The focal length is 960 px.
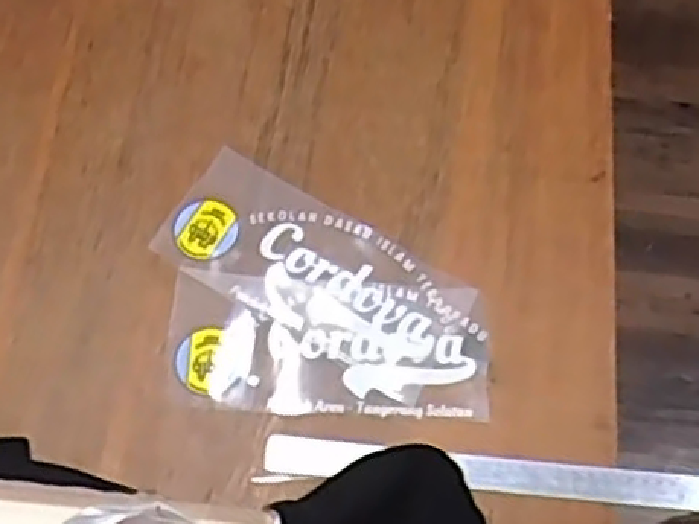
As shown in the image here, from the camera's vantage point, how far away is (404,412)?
73.1cm

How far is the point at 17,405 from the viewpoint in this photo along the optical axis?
72.2cm

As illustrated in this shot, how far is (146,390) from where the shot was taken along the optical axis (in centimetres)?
73.5

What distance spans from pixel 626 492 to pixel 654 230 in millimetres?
1002

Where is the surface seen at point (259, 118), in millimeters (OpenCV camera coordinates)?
(-77, -123, 820)

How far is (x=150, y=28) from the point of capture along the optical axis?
84.8cm

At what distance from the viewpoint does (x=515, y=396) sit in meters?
0.740

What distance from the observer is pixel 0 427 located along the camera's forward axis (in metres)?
0.715

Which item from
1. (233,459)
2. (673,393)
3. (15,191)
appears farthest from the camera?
(673,393)

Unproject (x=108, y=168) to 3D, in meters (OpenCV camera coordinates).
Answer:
(-0.202, -0.079, 0.802)

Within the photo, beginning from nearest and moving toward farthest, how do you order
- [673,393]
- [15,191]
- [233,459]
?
1. [233,459]
2. [15,191]
3. [673,393]

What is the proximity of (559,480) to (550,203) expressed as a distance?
229mm

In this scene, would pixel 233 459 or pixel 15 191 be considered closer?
pixel 233 459

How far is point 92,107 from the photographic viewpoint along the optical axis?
0.819 m

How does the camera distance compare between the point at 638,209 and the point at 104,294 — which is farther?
the point at 638,209

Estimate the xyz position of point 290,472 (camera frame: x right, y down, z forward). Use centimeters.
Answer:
(-4.4, 15.8, 71.6)

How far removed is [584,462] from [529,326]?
11.2cm

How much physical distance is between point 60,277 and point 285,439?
226 millimetres

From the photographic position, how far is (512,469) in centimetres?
71.7

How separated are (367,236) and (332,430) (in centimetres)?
16.1

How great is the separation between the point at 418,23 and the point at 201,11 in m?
0.194

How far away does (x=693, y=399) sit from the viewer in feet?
5.069
